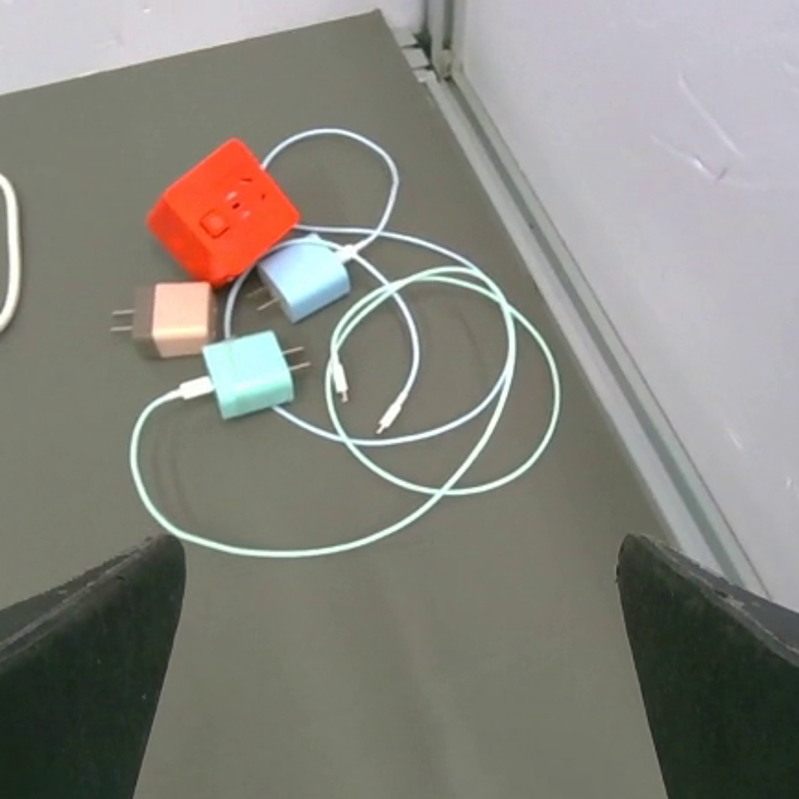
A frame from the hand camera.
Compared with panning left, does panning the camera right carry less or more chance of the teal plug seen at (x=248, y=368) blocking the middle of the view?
Less

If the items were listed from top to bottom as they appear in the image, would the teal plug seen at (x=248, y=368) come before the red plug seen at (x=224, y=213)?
No

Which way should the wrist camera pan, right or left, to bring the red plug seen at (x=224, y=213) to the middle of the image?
Left

